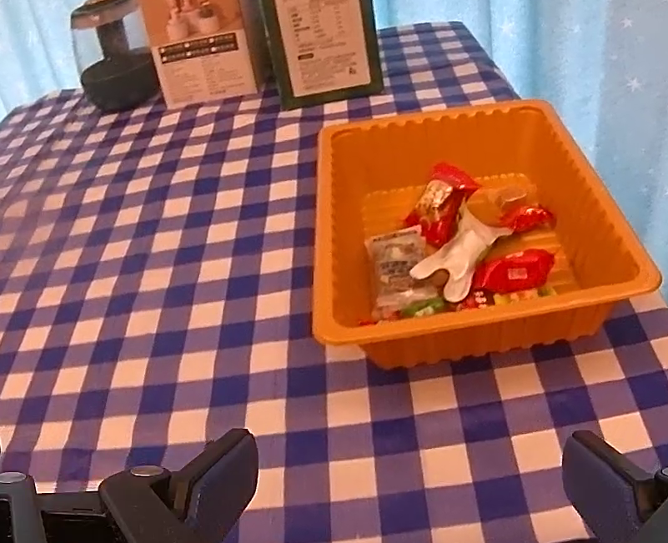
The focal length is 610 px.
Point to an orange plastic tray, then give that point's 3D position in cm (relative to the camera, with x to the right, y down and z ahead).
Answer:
[605, 215], at (18.7, -4.0, 40.5)

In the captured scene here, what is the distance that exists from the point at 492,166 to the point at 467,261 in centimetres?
15.7

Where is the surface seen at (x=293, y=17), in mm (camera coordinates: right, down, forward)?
(-52, -290, 676)

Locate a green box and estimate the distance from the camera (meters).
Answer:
(321, 19), 0.680 meters

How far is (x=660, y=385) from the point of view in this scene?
0.361 meters

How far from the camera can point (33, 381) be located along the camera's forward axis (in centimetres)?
47.0

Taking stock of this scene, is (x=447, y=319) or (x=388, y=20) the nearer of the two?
(x=447, y=319)

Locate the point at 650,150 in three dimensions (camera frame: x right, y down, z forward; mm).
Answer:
(554, -220, 993)

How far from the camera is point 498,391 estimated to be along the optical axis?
387 millimetres

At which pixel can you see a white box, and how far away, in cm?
(204, 36), 76.6 cm

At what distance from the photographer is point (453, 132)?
0.554 meters

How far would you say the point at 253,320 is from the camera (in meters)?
0.481

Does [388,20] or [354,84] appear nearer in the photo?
[354,84]

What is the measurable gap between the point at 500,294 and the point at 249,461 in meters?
0.350

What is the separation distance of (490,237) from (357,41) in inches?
13.62

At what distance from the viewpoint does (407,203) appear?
1.844 ft

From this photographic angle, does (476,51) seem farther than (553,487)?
Yes

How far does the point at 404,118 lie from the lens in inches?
21.92

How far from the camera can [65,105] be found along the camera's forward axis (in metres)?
0.933

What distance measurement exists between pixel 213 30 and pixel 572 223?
0.532m

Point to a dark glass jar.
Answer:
(113, 57)
